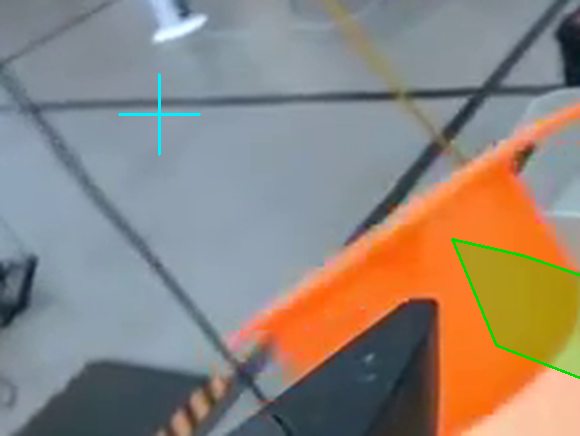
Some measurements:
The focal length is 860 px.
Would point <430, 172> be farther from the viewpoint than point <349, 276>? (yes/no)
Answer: Yes
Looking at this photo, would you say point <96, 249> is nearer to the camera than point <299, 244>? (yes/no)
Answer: No
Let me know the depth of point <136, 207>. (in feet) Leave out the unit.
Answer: 10.2
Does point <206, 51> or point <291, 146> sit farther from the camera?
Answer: point <206, 51>
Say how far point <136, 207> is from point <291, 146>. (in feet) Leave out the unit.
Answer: 1.8
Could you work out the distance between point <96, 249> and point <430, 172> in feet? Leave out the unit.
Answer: 3.7
